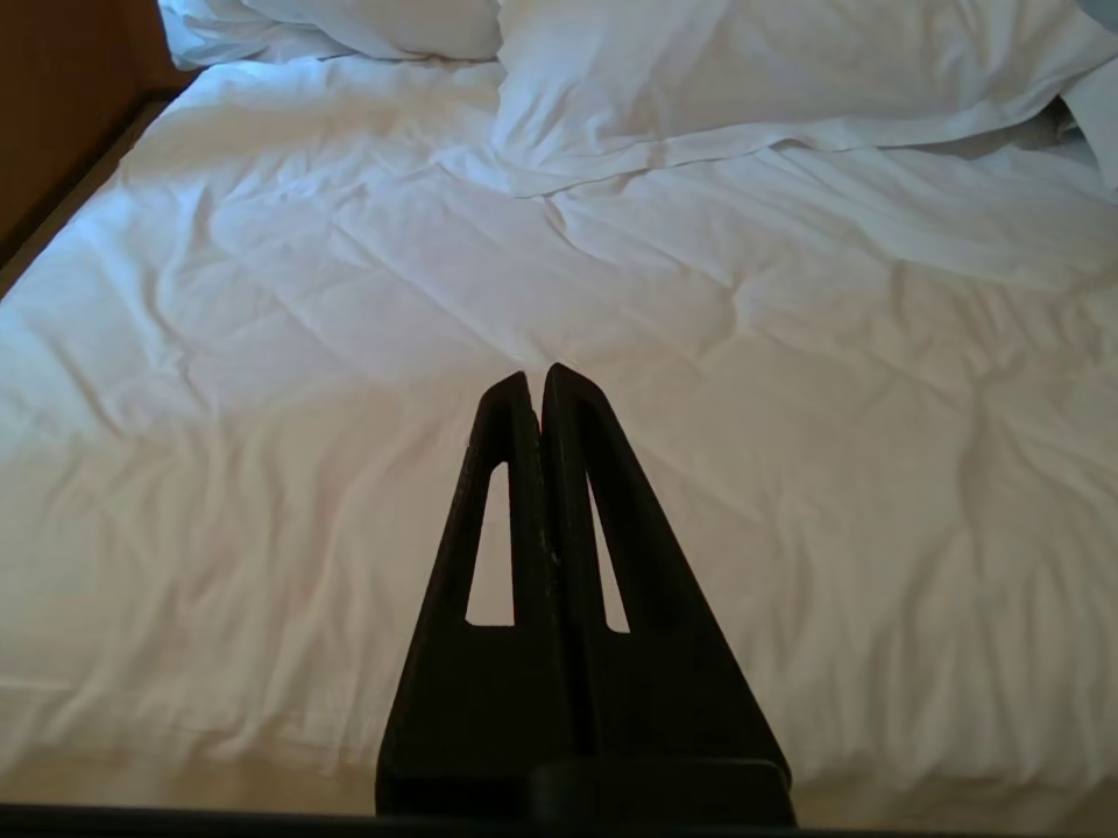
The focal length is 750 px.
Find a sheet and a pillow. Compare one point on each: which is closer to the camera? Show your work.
Sheet: pixel (83, 615), depth ≈ 46.0 cm
Pillow: pixel (652, 83), depth ≈ 81.7 cm
Depths: 46.0 < 81.7
Closer to the camera: sheet
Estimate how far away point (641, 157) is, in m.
0.836
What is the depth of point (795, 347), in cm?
60.8
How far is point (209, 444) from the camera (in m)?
0.545
